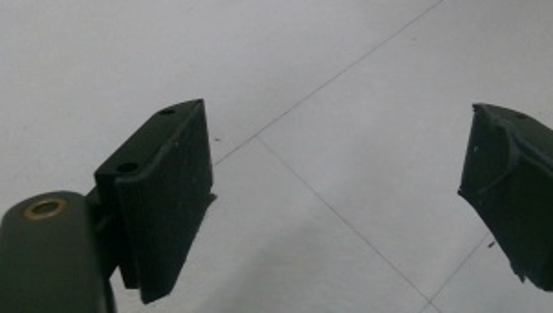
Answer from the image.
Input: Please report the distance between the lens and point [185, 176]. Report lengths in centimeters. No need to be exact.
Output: about 9 centimeters
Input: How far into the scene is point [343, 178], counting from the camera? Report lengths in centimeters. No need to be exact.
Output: about 16 centimeters
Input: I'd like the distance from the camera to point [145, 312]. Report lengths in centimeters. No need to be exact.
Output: about 13 centimeters
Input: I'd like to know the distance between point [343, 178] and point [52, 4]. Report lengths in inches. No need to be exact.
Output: about 7 inches
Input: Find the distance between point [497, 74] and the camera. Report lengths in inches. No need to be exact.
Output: about 7 inches
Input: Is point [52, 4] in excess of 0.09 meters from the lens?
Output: yes
